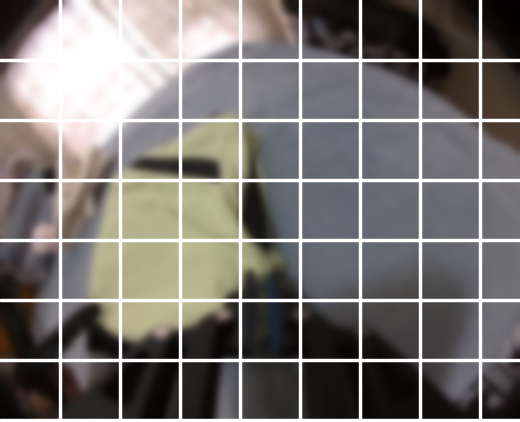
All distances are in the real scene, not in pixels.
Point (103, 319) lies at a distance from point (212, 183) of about 0.202 metres.
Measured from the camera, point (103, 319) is 0.155 metres away.
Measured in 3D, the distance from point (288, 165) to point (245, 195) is 0.055 metres.
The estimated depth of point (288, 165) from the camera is 0.191 metres.
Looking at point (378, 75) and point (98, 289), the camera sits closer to point (98, 289).
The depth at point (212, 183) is 0.180 metres.
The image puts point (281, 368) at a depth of 0.105 metres.
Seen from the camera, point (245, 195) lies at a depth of 0.173 metres.
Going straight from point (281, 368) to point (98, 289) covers 0.225 metres.
